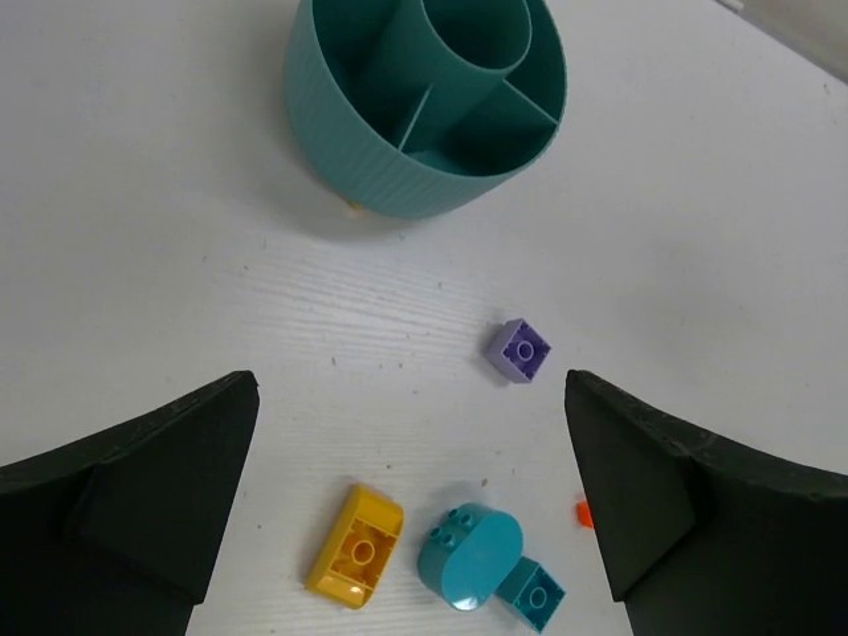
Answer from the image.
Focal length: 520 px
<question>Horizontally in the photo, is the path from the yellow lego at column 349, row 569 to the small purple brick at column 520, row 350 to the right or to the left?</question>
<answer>Right</answer>
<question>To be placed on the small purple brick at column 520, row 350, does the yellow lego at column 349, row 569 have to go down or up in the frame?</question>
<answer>Up</answer>
